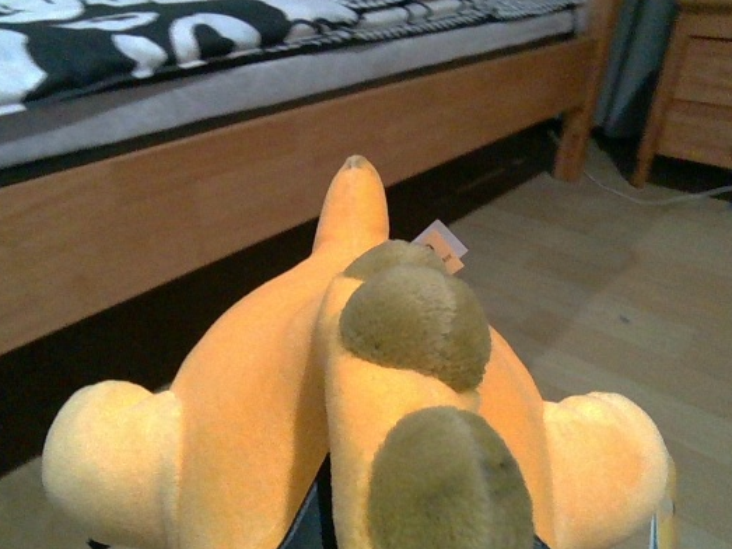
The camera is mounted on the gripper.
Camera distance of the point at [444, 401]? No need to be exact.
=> about 7 centimetres
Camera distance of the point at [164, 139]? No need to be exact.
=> about 62 centimetres
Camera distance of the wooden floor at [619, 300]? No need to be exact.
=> about 119 centimetres
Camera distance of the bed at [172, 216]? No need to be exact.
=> about 64 centimetres
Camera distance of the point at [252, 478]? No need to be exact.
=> about 11 centimetres
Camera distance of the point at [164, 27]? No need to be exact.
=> about 60 centimetres
